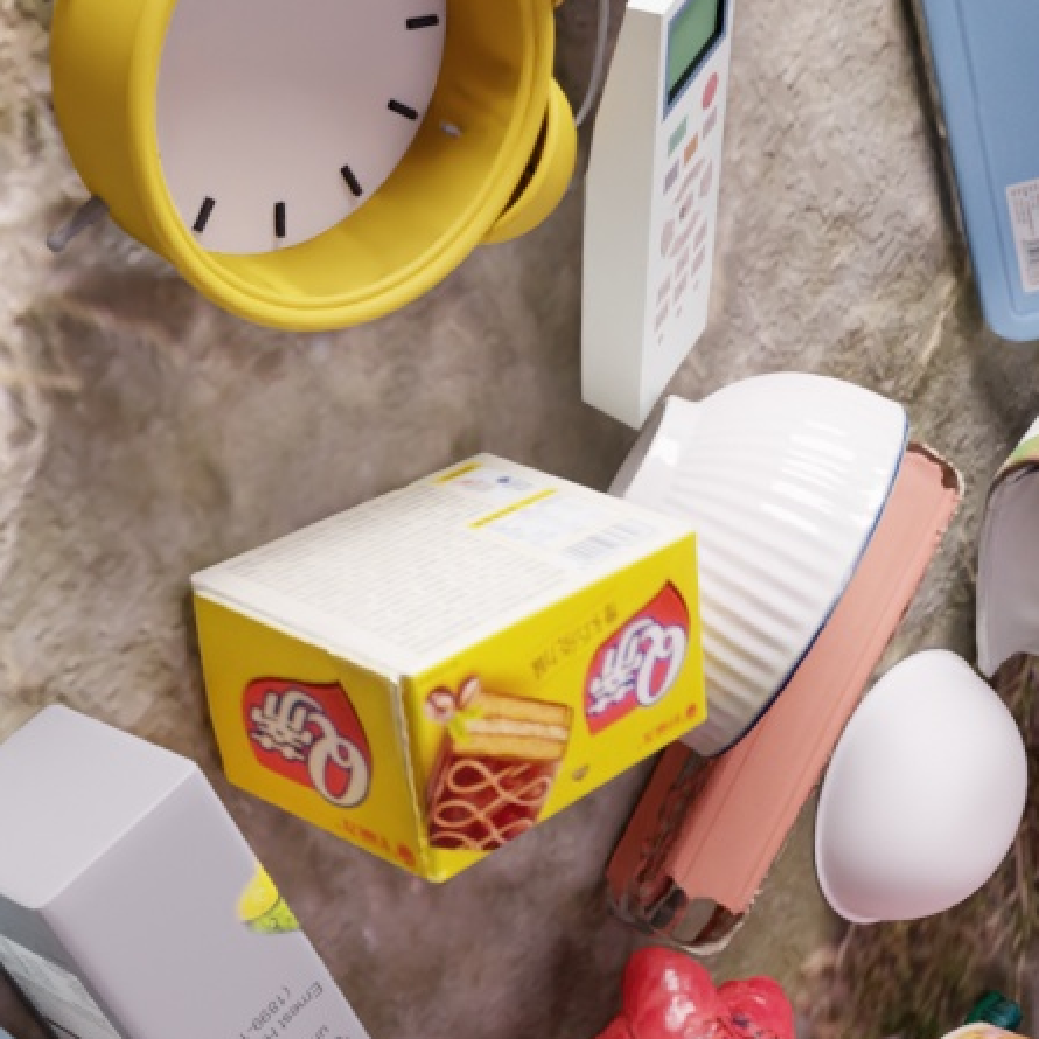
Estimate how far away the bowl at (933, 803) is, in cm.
81.4
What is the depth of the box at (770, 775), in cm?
71.3
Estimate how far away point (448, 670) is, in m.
0.526
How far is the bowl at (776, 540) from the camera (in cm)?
62.4
